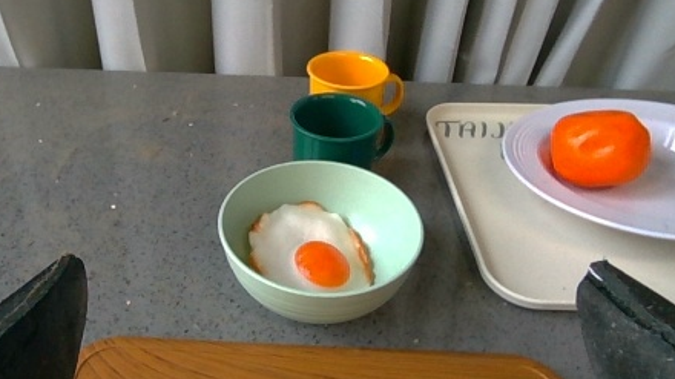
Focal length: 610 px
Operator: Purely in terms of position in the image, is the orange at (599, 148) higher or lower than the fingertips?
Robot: Higher
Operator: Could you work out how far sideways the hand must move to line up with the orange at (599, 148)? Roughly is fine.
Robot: Right by 10 in
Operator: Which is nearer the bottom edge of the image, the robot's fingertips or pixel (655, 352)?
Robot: Pixel (655, 352)
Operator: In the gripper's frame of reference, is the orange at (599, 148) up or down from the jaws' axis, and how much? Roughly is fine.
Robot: Down by 7 in
